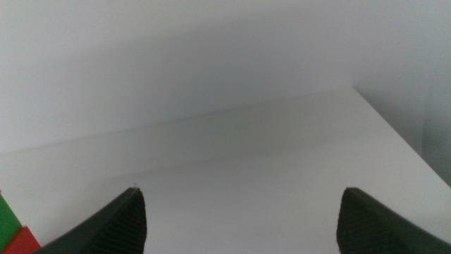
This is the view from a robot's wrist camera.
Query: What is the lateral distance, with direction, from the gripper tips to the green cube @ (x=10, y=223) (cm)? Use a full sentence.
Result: The side offset from the fingertips to the green cube @ (x=10, y=223) works out to 23.0 cm left.
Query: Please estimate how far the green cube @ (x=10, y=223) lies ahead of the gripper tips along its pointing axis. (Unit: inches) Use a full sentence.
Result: The remaining forward travel before the fingers are even with the green cube @ (x=10, y=223) is 6.8 in.
